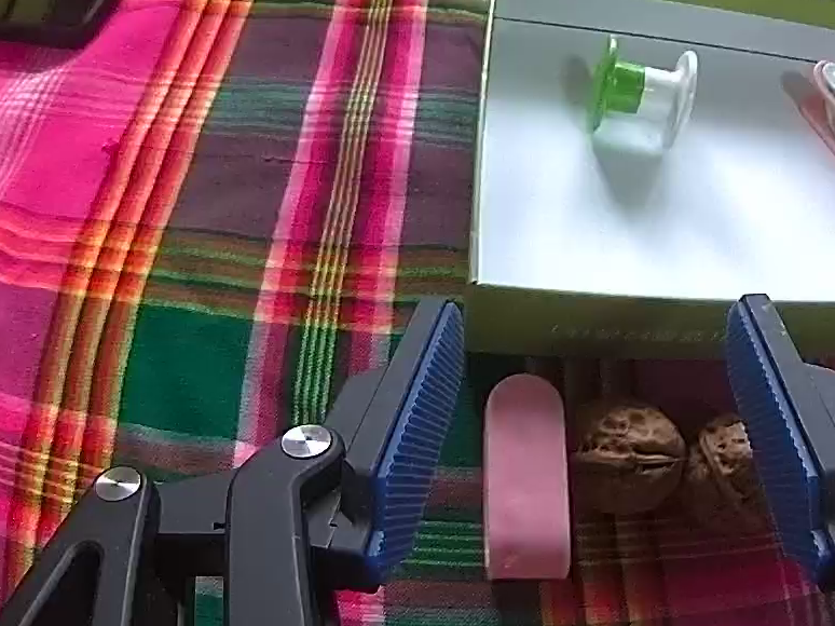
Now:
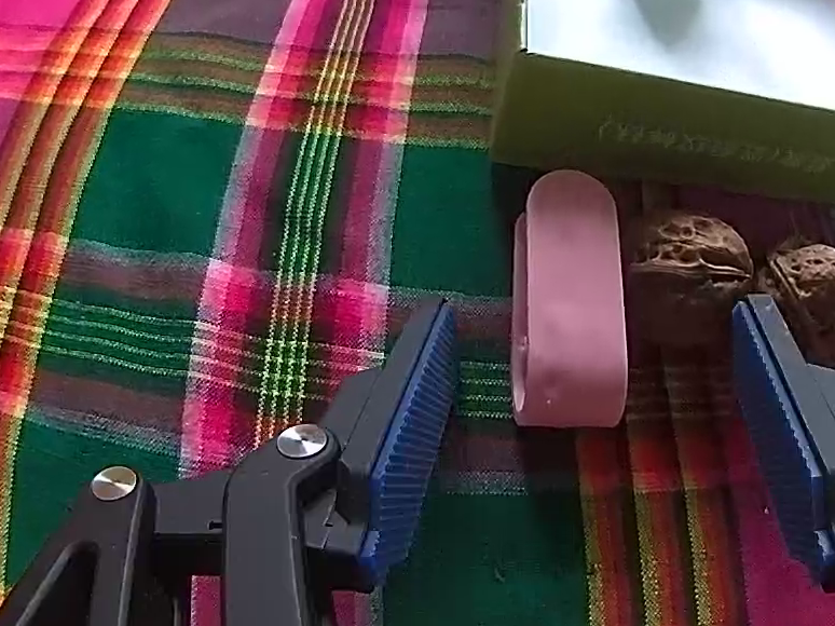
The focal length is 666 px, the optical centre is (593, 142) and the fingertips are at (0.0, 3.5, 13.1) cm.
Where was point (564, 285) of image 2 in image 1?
[518, 476]
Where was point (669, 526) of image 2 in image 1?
out of view
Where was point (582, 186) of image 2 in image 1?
[533, 389]
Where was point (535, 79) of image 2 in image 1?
[488, 300]
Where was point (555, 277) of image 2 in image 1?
[510, 470]
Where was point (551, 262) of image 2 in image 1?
[508, 458]
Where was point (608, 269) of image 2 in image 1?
[555, 460]
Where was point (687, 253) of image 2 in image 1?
[621, 445]
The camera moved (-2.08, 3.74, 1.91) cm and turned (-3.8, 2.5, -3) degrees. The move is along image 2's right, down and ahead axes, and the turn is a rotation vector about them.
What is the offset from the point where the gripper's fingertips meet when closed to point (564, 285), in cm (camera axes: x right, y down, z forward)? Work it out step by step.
Match in image 1: (518, 476)
Lens distortion: too large to triangulate
Depth by eye ≈ 11.6 cm
Right of the camera = (x − centre x) × depth / focal length = (564 − 593) × 11.6 / 666 = -0.5 cm
Down from the camera = (y − centre y) × depth / focal length = (285 − 142) × 11.6 / 666 = 2.5 cm
Offset = (right, down, depth) − fingertips = (-0.5, 2.5, 11.6) − (0.0, 3.5, 13.1) = (-0.5, -1.0, -1.5) cm
Between the fingers? maybe
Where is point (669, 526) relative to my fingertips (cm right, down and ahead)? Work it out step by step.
Match in image 1: out of view, so can't triangulate
Depth by eye ≈ 11.3 cm
Right of the camera ≈ 1.5 cm
Down from the camera ≈ 7.4 cm
Offset = (right, down, depth) − fingertips = (1.5, 7.4, 11.3) − (0.0, 3.5, 13.1) = (1.5, 3.9, -1.8) cm
Between the fingers? no
